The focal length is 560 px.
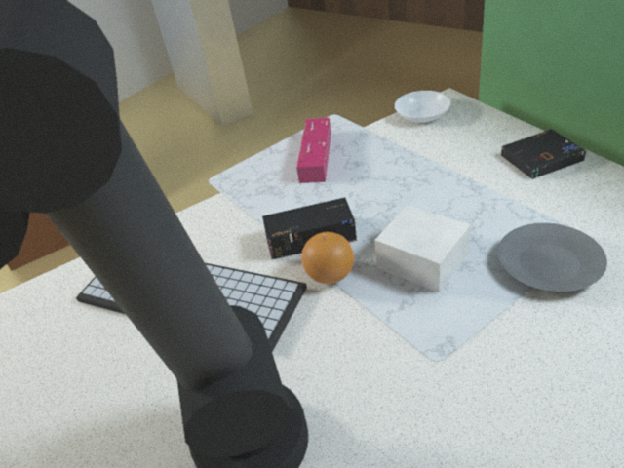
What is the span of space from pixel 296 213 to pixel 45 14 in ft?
2.00

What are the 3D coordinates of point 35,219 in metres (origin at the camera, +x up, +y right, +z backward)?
(0.058, -1.135, -2.265)

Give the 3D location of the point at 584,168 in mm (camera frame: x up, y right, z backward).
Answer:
(114, 473, -1004)

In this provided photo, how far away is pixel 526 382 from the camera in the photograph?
2.301ft

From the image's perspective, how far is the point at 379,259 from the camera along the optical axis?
0.86 metres

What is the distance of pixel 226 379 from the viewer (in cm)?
53.7

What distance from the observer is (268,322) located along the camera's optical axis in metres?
0.81

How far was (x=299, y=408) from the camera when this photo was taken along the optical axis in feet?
2.21

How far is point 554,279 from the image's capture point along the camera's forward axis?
0.81m

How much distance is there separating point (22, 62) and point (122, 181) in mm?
110

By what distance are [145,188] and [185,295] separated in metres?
0.10

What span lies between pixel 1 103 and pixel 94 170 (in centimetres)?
6.4

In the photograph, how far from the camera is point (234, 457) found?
2.076 feet

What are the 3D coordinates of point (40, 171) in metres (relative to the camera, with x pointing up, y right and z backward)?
(0.039, -0.168, -0.341)

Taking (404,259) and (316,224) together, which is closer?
(404,259)

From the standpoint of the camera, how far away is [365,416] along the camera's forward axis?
2.271 feet

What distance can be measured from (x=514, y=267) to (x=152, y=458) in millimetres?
557

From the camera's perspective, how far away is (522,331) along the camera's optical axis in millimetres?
759

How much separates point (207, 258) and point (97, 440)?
1.120 ft
